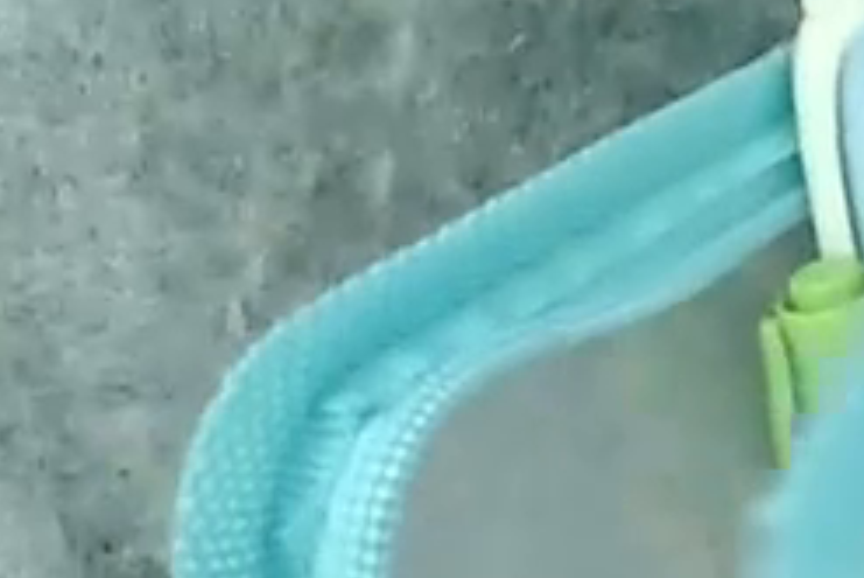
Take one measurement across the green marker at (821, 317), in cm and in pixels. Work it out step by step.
Real span: about 1.6 cm
Edges: (769, 408), (855, 259)
Apparent span = sqrt((855 - 769)^2 + (408 - 259)^2) = 172 px
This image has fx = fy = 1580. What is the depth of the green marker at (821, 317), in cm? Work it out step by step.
Distance = focal length * real span / apparent span = 1580 * 1.6 / 172 = 14.7 cm
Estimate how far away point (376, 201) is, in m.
0.181
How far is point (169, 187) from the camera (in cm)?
18.0
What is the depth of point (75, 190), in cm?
18.1
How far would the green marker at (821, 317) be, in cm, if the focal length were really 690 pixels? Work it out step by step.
Distance = focal length * real span / apparent span = 690 * 1.6 / 172 = 6.4 cm
